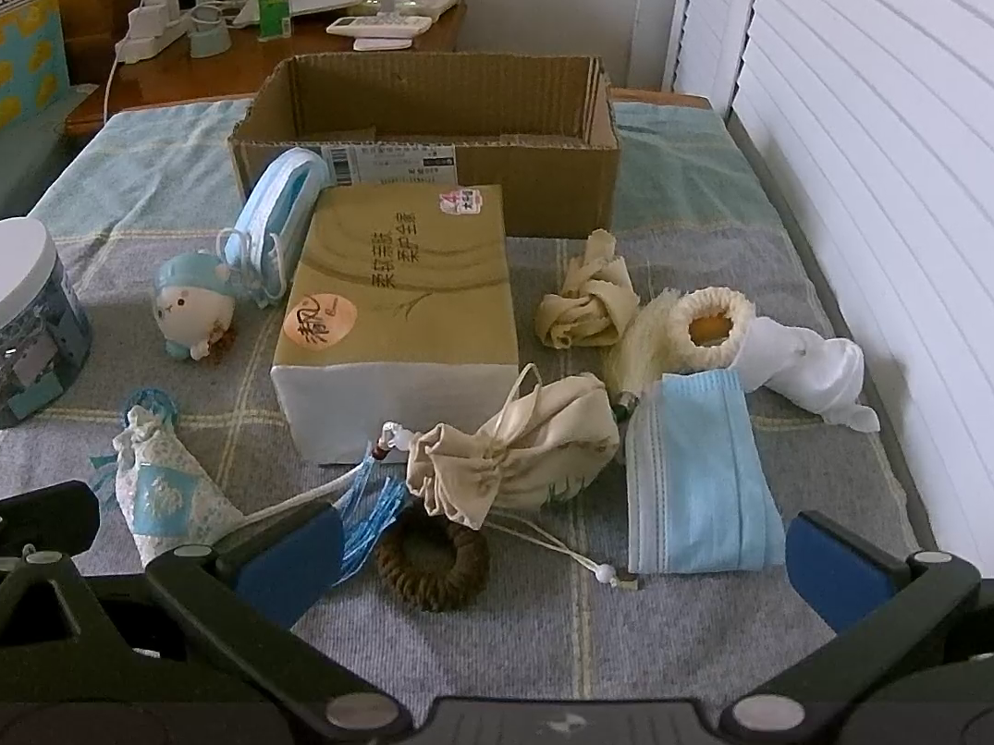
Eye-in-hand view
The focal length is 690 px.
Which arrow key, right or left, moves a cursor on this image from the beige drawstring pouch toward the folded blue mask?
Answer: right
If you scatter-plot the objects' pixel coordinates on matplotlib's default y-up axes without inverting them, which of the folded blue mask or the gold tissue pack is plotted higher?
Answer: the folded blue mask
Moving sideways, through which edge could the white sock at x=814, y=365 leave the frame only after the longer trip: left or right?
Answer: left
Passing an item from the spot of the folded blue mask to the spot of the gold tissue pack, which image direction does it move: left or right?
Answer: left
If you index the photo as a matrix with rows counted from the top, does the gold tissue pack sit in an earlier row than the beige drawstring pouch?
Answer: yes
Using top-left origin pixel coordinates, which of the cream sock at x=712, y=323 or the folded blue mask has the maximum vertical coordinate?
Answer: the folded blue mask
